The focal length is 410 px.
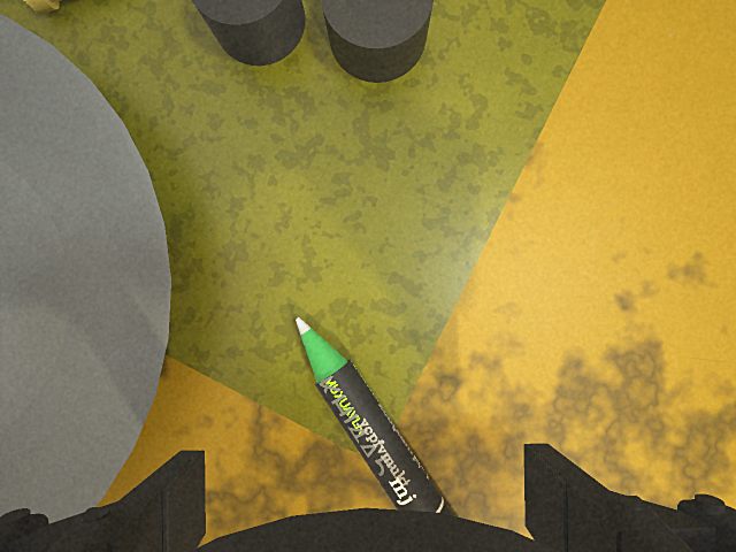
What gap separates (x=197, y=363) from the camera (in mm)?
157

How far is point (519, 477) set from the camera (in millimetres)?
153

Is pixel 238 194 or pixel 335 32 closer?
pixel 335 32

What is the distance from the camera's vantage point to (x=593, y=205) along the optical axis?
0.511 ft

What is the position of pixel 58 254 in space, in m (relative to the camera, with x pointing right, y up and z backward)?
(-0.117, 0.008, -0.157)

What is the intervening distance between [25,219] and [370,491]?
16.6 centimetres

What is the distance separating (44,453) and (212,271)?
8.6 cm

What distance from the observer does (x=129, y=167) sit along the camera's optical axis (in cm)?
14.2

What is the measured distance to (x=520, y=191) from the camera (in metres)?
0.16

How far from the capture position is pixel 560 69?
0.517 ft

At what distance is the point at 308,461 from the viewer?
0.15 meters

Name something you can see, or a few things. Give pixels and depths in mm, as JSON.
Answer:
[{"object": "cylinder", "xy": [377, 36], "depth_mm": 137}, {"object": "marker", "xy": [370, 428], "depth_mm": 139}]

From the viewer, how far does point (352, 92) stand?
16.0 centimetres

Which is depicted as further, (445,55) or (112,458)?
(445,55)

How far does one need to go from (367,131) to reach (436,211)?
4.0 cm

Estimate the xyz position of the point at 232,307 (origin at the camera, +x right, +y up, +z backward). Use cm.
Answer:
(-5.1, -1.2, -15.8)
